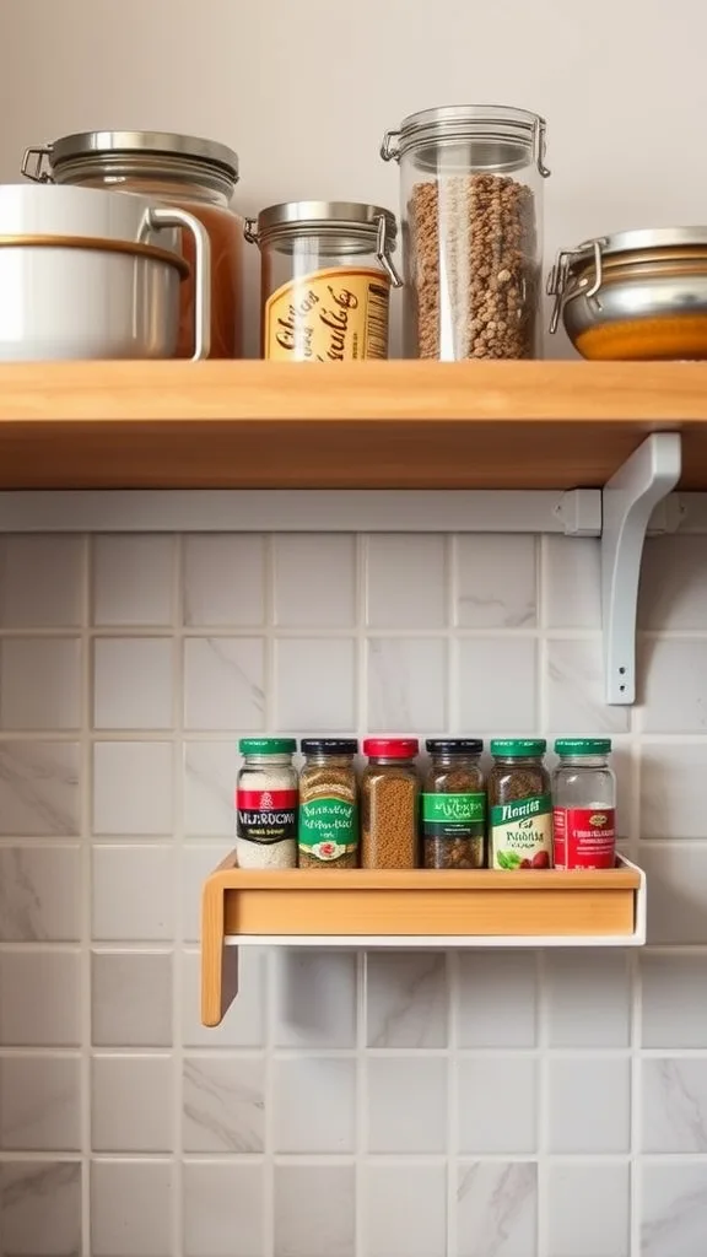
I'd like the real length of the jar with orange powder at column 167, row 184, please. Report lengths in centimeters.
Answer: It's about 21.7 centimeters long.
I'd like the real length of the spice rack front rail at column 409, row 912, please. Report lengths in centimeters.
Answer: It's about 35.7 centimeters long.
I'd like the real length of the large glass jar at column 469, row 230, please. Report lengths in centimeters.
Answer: It's about 19.7 centimeters long.
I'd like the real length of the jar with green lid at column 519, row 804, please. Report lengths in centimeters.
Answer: It's about 10.7 centimeters long.
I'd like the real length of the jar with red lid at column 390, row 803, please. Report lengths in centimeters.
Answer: It's about 10.8 centimeters long.
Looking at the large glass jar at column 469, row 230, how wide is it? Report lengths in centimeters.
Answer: 10.8 centimeters or so.
